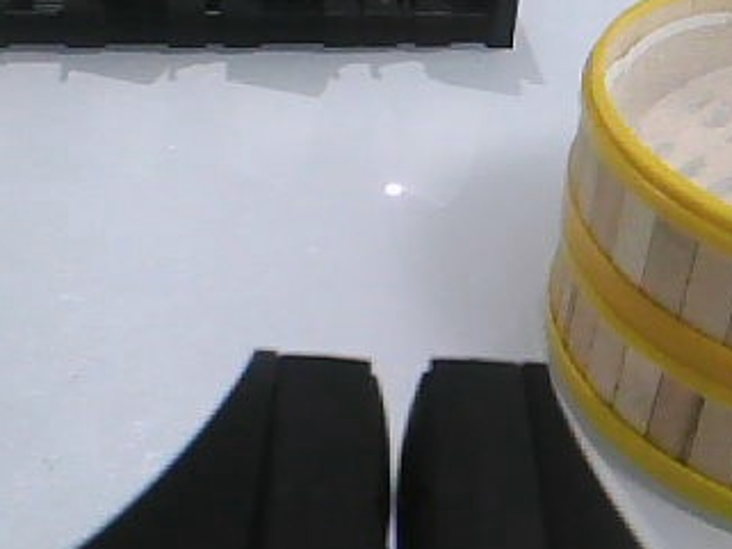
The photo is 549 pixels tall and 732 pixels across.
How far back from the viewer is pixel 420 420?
105 millimetres

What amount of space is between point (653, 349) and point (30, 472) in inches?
9.30

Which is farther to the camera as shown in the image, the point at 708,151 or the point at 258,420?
the point at 708,151

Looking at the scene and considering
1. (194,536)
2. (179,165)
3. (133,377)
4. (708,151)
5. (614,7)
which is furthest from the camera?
(614,7)

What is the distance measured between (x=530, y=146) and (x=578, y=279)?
0.610ft

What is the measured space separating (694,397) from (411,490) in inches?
12.94

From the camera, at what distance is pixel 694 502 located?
1.407ft

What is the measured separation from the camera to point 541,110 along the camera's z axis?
64.6 centimetres

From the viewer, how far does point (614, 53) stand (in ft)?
1.382

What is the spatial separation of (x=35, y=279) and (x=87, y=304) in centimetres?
3.2

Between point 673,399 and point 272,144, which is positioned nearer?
point 673,399

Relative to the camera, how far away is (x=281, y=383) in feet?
0.358

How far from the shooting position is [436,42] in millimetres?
696

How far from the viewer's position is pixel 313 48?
69.2 centimetres

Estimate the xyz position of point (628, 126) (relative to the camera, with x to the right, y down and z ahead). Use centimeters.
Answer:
(9.3, -5.3, 39.2)

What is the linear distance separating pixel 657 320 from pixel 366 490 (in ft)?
1.067

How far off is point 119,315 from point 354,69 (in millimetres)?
248

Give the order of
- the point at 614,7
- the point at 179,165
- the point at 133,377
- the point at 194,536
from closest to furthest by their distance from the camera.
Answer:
the point at 194,536 < the point at 133,377 < the point at 179,165 < the point at 614,7

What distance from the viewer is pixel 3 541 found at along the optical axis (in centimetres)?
41.0

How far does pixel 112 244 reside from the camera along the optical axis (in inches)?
21.20

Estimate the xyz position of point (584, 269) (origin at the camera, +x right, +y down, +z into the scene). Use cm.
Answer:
(8.6, -0.2, 43.7)

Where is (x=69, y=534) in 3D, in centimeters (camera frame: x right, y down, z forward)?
(-10.5, 9.2, 41.3)
